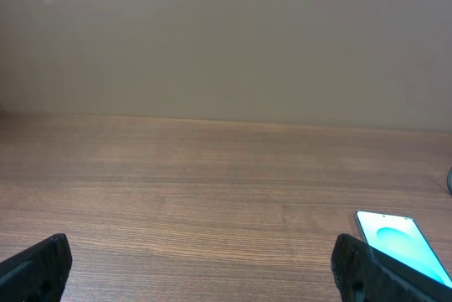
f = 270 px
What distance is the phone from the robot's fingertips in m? Around 0.33 meters to the phone.
